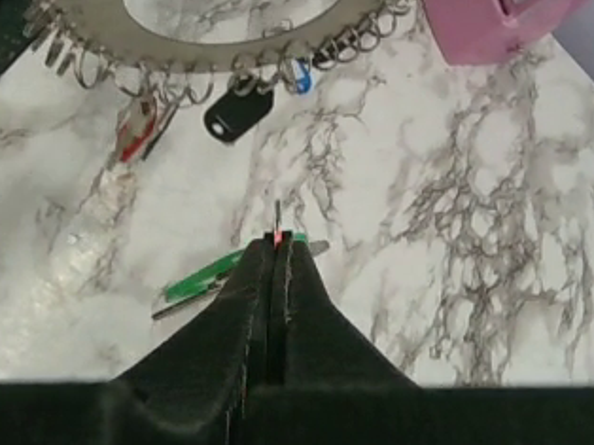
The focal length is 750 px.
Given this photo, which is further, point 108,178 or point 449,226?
point 449,226

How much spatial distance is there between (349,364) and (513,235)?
1.969 ft

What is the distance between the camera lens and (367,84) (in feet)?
1.96

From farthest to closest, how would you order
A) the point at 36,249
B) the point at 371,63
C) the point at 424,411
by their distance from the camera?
the point at 371,63 > the point at 36,249 > the point at 424,411

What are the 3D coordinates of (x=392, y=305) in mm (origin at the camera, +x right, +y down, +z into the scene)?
(70, 60, 548)

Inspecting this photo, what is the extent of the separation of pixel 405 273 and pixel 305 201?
10.1 cm

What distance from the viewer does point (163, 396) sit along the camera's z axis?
77 mm

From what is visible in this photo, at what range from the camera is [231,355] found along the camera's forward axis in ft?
0.30

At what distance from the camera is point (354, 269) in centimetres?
53.6

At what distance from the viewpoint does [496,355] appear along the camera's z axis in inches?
23.65

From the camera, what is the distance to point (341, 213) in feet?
1.78

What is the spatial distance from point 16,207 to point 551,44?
607mm

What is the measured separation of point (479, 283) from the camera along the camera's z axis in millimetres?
613

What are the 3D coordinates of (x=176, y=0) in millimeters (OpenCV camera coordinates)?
(-83, -153, 505)

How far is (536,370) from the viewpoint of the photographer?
2.056 feet

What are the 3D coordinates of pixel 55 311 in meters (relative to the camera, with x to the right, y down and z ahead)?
(-0.128, 0.047, 0.403)

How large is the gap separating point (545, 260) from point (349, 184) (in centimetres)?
23.2

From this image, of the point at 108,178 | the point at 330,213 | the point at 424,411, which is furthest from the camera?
the point at 330,213

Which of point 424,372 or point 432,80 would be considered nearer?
point 424,372

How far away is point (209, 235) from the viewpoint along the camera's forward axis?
472 millimetres

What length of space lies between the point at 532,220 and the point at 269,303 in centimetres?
61.2

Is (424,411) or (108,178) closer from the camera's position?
(424,411)

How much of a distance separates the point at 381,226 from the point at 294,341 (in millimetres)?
473
